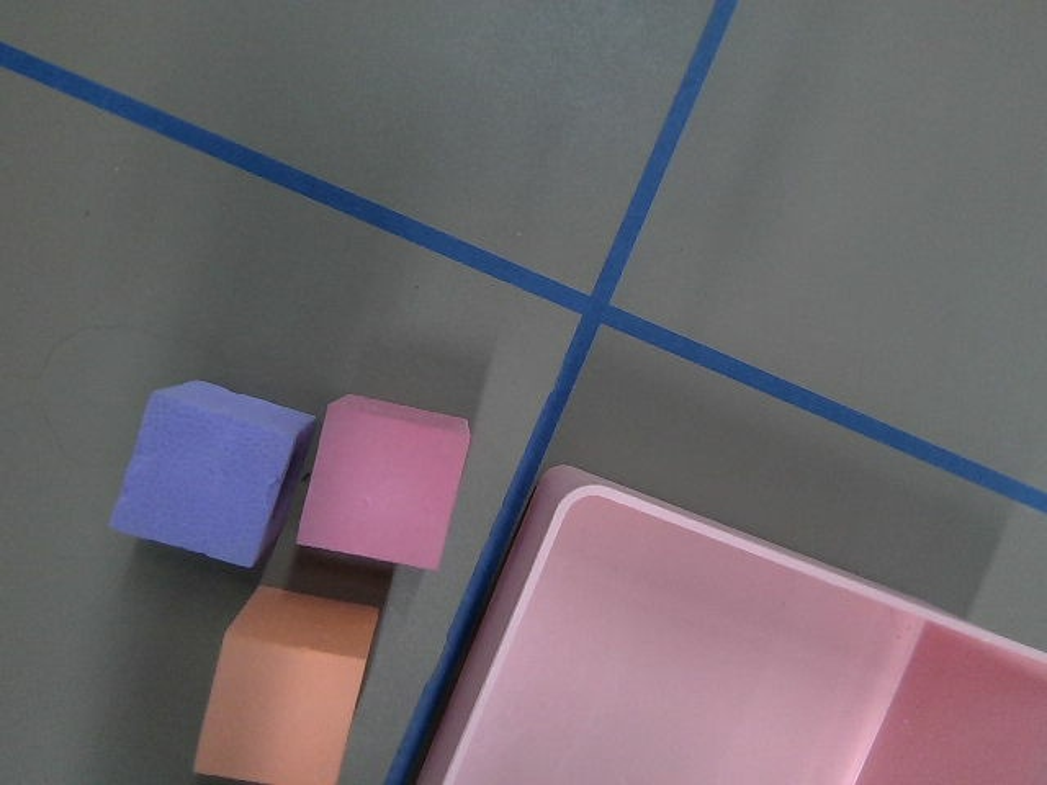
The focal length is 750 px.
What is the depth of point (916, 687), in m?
0.392
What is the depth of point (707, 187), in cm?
37.2
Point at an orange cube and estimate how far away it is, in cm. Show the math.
Position in the image: (288, 674)
Edge pixels: (217, 673), (353, 706)
Size in pixels = sqrt((353 - 217)**2 + (706 - 673)**2) = 140 px
Physical size ~ 5.8 cm
Depth = focal length * physical size / size in pixels = 750 * 5.8 / 140 = 31.1 cm
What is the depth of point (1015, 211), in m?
0.389
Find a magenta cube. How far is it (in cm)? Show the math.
Position in the image: (390, 458)
Edge pixels: (314, 467), (455, 497)
Size in pixels = sqrt((455 - 314)**2 + (497 - 467)**2) = 144 px
Physical size ~ 5.9 cm
Depth = focal length * physical size / size in pixels = 750 * 5.9 / 144 = 30.7 cm
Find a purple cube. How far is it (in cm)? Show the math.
Position in the image: (213, 475)
Edge pixels: (189, 549), (238, 395)
Size in pixels = sqrt((238 - 189)**2 + (549 - 395)**2) = 162 px
Physical size ~ 7.0 cm
Depth = focal length * physical size / size in pixels = 750 * 7.0 / 162 = 32.4 cm
